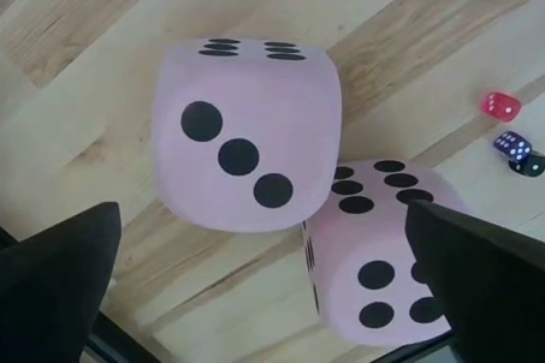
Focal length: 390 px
If someone named the wrong side of the red die at (502, 106) for the pink die at (246, 122) from the camera's view, which side would the error say: right or left?
right
If this photo were flipped vertically, which side of the pink die at (246, 122) would the red die at (502, 106) appear on, right or left?
right
